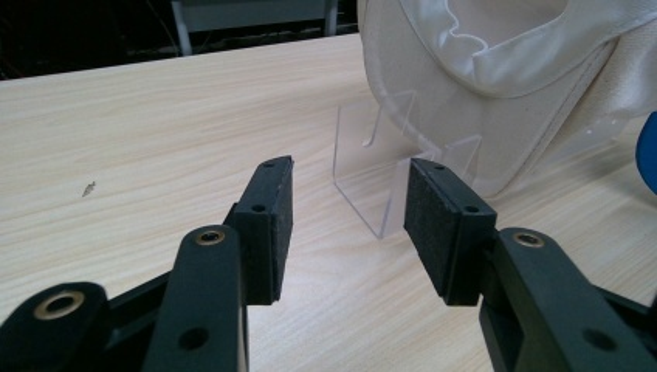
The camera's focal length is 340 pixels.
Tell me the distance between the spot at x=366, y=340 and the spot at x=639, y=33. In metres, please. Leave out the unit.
0.169
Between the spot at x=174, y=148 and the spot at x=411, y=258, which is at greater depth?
spot at x=174, y=148
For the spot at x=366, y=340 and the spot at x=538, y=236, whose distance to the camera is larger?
spot at x=366, y=340
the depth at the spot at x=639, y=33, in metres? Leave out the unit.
0.107
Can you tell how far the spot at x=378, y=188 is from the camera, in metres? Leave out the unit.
0.266
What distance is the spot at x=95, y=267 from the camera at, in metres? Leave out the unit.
0.202
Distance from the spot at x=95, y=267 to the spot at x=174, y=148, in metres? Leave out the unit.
0.122
